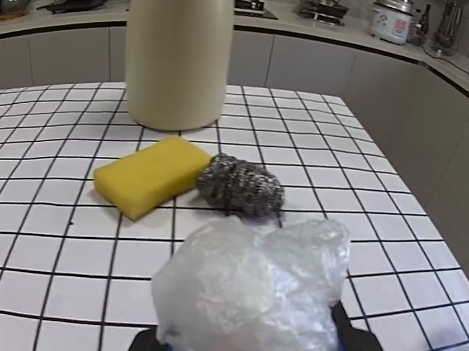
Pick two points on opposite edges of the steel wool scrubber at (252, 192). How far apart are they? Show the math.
Actual span ~ 7.5 cm
Opposite edges: (197, 176), (284, 202)
Span in pixels = sqrt((284 - 197)**2 + (202 - 176)**2) = 91 px
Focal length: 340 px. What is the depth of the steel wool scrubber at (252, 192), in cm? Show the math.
Depth = focal length * actual span / span in pixels = 340 * 7.5 / 91 = 28.0 cm
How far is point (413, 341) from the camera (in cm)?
21.7
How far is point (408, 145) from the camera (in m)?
1.782
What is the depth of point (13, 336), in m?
0.172
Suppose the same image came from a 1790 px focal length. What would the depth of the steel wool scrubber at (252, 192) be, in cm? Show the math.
Depth = focal length * actual span / span in pixels = 1790 * 7.5 / 91 = 147.5 cm
